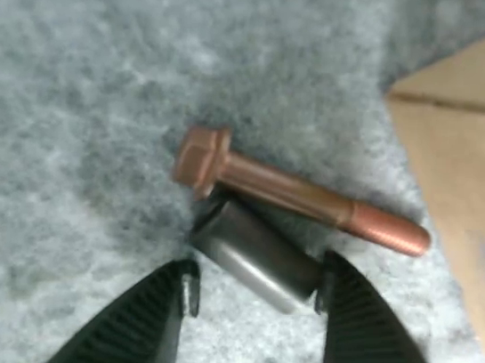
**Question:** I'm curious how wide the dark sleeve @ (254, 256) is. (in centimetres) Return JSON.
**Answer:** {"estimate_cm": 1.5}

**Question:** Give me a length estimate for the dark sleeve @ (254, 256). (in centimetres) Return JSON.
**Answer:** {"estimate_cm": 3.3}

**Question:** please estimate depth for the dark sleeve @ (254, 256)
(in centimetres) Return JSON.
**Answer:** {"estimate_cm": 9.6}

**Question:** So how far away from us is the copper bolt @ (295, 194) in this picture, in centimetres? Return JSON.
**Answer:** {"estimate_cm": 9.5}

